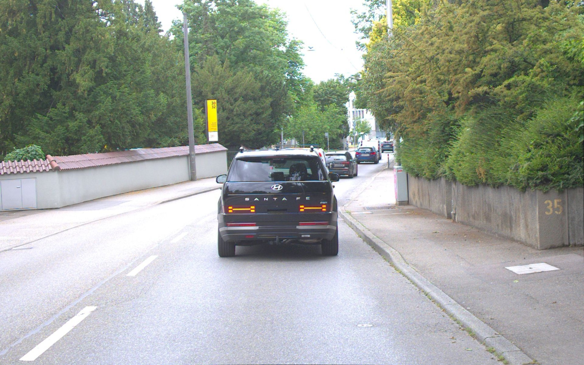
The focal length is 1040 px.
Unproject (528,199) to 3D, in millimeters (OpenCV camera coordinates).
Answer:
(3520, 307, 15364)

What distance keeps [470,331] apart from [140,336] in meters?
2.93

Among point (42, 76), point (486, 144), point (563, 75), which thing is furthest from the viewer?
point (42, 76)

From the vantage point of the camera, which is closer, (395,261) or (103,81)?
(395,261)

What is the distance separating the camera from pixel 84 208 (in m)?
35.9

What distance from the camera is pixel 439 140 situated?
2366cm

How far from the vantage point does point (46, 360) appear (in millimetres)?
8015

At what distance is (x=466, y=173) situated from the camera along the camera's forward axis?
63.9ft

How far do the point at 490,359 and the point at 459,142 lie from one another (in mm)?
12419

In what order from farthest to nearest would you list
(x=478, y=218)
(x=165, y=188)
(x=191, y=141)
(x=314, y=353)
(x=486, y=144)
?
(x=191, y=141)
(x=165, y=188)
(x=478, y=218)
(x=486, y=144)
(x=314, y=353)

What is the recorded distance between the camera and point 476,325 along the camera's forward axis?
937 centimetres

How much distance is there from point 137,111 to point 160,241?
25.6 metres

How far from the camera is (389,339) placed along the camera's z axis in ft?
29.2

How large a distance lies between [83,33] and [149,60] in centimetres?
644

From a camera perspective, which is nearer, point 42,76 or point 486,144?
point 486,144

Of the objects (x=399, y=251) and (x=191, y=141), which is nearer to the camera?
(x=399, y=251)

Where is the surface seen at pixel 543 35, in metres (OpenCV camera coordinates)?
(3.83, -2.15, 15.72)

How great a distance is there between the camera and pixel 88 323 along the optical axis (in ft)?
31.9

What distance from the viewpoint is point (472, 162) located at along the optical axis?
62.5 ft

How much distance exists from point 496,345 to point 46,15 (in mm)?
39319

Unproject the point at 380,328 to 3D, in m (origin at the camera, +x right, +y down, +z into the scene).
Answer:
(0.82, 1.35, 9.50)

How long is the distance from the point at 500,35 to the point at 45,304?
10.3 m

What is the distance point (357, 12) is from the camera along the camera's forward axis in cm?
6996
